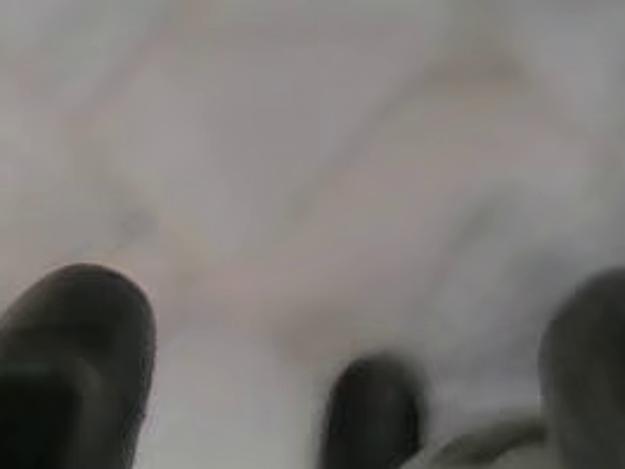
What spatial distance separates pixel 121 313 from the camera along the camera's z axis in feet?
0.319

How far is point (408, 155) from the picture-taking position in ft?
2.128

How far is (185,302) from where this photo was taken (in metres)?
0.635

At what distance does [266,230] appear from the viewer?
25.18 inches

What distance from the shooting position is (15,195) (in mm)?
627

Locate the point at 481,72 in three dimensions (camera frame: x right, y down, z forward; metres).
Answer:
(0.115, -0.110, 0.658)

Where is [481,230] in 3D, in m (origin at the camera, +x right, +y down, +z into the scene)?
(0.115, -0.002, 0.652)

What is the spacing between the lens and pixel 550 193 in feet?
2.166

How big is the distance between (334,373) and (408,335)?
0.056 metres

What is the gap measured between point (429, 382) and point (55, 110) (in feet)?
1.021

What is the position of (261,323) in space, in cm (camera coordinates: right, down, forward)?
(-3.5, 6.0, 63.9)

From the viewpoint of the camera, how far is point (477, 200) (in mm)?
653

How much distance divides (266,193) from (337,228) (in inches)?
2.10

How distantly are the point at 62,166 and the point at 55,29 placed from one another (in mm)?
91

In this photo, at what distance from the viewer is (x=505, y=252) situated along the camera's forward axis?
0.654 meters

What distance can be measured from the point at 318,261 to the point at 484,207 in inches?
4.68

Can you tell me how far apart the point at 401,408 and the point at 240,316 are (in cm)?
12.3

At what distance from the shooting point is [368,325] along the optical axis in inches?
25.38
